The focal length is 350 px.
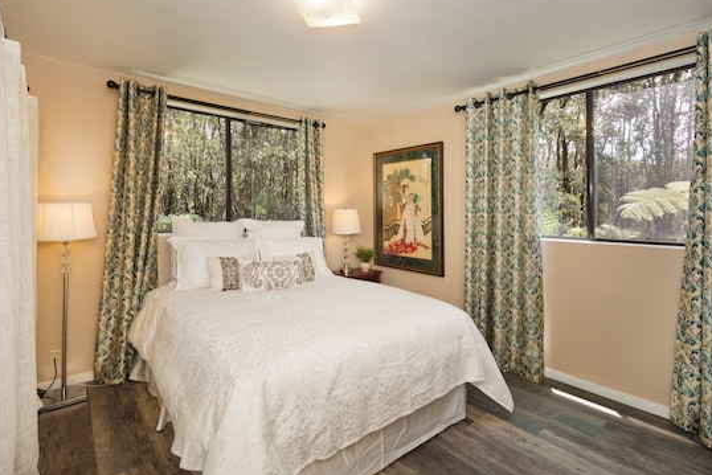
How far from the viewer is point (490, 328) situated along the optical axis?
10.6 ft

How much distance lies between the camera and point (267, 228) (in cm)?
339

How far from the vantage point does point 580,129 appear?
2.90 metres

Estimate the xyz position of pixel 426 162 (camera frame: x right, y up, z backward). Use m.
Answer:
(0.76, 0.81, -3.85)

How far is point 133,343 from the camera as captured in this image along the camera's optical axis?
263cm

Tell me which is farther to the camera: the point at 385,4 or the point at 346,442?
the point at 385,4

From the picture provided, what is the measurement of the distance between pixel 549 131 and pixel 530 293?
4.53 ft

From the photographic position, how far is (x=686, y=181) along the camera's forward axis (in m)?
2.40

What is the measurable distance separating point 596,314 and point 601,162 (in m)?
1.17

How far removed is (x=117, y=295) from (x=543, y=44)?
3653 mm

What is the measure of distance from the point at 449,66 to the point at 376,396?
249 centimetres

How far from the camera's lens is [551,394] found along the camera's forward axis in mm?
2682

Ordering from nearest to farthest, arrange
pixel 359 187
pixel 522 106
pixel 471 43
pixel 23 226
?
pixel 23 226
pixel 471 43
pixel 522 106
pixel 359 187

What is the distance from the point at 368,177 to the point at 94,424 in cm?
358

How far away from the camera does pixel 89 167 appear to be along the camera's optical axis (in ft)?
8.95

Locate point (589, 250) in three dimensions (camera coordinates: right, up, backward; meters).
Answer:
(1.78, -0.10, -2.74)

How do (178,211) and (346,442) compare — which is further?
(178,211)

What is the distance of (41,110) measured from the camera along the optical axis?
2.54 m

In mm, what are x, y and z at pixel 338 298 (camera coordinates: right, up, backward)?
(-128, -423, -2434)

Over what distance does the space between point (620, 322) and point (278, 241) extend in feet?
8.92

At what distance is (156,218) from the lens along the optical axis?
9.43 ft

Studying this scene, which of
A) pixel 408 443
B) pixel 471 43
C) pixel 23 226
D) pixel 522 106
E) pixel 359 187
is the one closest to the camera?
pixel 23 226
